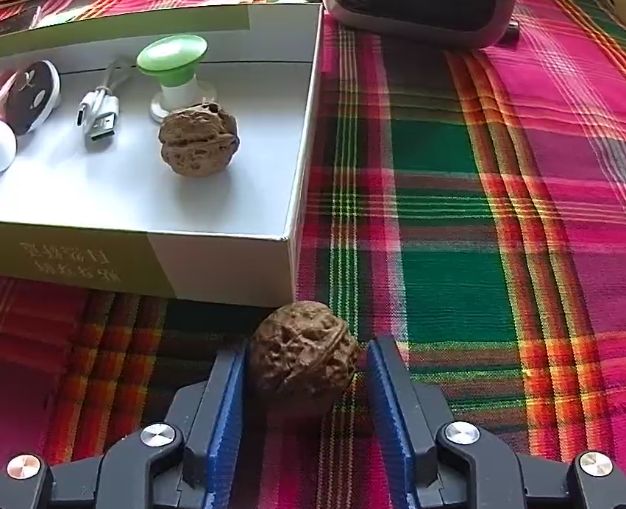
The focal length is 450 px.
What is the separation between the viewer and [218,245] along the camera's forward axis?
0.11 metres

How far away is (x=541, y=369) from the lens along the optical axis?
0.12 m

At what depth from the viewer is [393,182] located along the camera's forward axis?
173 mm

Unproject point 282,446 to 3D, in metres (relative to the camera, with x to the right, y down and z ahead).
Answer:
(-0.008, 0.052, 0.115)

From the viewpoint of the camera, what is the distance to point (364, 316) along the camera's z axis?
138mm

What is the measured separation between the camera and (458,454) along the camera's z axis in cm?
7.4

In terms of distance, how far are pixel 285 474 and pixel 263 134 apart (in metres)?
0.13

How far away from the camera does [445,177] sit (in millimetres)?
174

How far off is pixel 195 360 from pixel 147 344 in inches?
0.66

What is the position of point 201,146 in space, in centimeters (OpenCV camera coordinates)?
(-4.0, -3.8, 15.4)

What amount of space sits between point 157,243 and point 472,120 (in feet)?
0.51

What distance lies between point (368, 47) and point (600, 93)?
0.477 feet

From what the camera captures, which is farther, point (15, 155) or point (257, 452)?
point (15, 155)

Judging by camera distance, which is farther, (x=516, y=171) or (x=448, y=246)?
(x=516, y=171)

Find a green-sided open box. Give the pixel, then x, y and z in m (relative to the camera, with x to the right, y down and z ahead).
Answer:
[225,268], at (-0.024, 0.004, 0.121)

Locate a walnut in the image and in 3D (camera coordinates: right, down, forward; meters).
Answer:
[198,140], at (-0.041, -0.040, 0.155)

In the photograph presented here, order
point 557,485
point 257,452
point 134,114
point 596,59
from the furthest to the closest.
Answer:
1. point 596,59
2. point 134,114
3. point 257,452
4. point 557,485

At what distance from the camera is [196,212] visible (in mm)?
162

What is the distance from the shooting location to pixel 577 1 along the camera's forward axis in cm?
32.9
